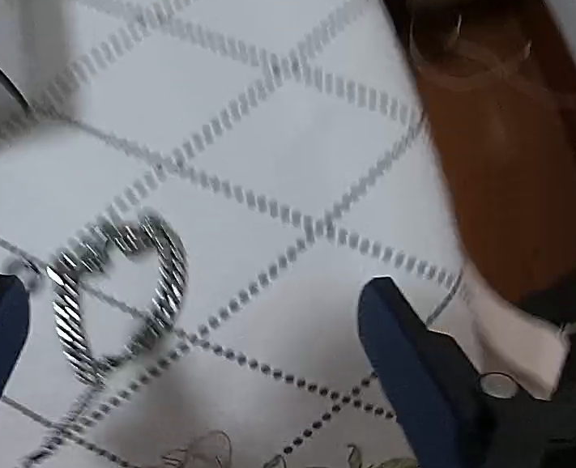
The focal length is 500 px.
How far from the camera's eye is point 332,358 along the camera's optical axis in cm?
18.8

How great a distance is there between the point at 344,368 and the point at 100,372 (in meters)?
0.092

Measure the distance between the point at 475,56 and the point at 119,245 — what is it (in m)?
0.696

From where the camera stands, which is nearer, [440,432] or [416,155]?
[440,432]

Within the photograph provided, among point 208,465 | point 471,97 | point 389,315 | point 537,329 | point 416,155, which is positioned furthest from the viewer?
point 471,97

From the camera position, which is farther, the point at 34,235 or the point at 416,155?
the point at 416,155

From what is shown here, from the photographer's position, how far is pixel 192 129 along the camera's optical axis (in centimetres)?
19.2

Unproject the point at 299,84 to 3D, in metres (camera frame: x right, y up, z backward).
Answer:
(0.006, 0.061, -0.200)

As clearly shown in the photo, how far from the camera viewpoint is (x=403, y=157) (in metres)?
0.201

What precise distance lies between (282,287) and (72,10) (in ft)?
0.499

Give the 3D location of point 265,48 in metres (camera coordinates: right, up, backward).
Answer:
(-0.008, 0.078, -0.201)

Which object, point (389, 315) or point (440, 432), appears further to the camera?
point (389, 315)

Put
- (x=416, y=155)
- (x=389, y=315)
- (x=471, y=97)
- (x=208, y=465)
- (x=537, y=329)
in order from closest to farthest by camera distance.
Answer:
(x=389, y=315) → (x=208, y=465) → (x=416, y=155) → (x=537, y=329) → (x=471, y=97)

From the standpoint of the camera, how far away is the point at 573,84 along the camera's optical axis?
2.180ft

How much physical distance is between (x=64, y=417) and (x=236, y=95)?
0.147m

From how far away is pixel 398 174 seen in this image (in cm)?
20.0

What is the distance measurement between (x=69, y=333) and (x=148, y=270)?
4.0cm

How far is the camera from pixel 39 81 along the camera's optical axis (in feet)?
0.613

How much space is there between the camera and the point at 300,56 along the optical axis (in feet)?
0.663

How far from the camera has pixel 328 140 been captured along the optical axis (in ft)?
0.651

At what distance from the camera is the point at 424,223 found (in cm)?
19.8

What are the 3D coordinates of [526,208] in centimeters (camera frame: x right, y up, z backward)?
(36.0, 2.4, -69.1)

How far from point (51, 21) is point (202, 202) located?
0.109 meters
